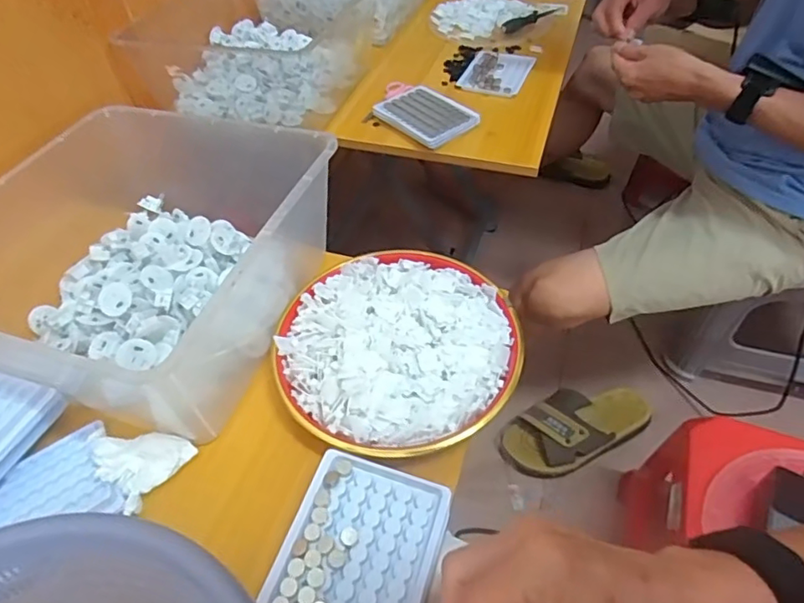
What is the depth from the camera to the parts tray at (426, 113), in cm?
80.5
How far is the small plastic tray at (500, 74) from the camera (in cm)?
90.0
